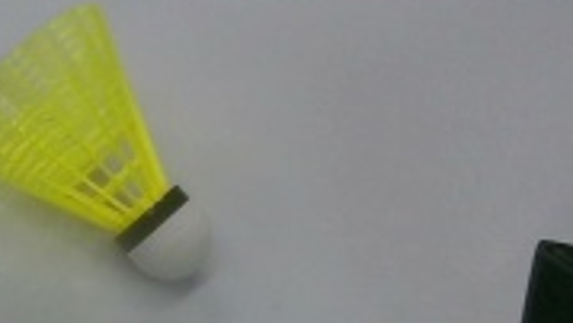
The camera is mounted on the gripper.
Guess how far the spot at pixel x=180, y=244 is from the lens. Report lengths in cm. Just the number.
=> 20
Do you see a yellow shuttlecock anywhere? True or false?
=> true
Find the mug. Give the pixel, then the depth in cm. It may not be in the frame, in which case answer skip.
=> skip
